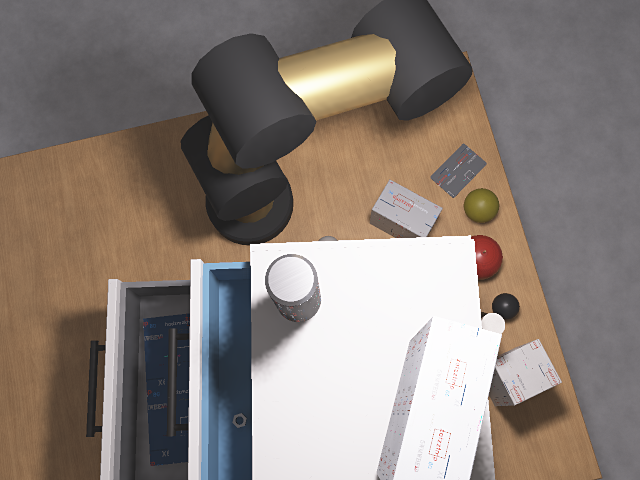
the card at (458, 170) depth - 1184 millimeters.
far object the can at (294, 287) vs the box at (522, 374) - The box.
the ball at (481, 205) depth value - 1112 millimeters.
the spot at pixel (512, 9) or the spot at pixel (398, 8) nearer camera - The spot at pixel (398, 8).
